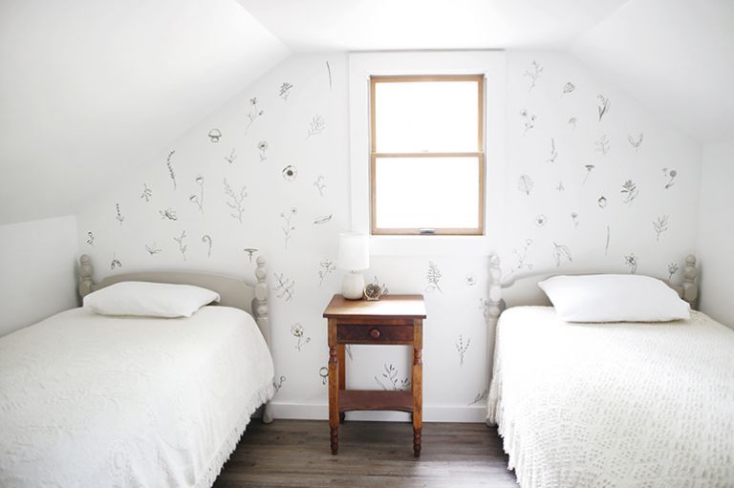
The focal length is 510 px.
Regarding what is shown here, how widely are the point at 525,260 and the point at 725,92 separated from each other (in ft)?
4.07

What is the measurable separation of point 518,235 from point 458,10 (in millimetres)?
1300

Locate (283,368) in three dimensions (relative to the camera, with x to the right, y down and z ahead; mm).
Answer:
(-512, 760, 3109)

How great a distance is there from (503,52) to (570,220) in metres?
1.02

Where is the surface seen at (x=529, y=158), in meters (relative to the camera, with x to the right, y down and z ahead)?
(0.93, -0.49, 2.89)

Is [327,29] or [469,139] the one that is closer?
[327,29]

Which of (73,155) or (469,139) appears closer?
(73,155)

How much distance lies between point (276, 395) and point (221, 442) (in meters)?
0.96

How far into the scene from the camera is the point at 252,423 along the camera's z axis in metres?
3.03

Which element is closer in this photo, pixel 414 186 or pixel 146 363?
pixel 146 363

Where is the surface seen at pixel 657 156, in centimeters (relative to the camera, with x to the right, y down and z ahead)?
(163, -49, 285)

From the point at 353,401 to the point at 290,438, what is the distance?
43cm

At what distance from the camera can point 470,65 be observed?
2.85m

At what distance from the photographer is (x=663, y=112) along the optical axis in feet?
9.07

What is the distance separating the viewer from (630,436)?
4.98 feet

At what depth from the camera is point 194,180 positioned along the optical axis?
9.90 feet

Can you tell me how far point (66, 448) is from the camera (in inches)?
57.0

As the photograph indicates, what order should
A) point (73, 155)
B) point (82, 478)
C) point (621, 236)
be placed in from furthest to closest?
point (621, 236), point (73, 155), point (82, 478)

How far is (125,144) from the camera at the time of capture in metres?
2.68

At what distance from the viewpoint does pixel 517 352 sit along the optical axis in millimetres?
2355

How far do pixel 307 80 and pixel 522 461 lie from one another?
87.8 inches

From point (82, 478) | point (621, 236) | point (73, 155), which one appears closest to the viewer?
point (82, 478)

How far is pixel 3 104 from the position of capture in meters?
1.81
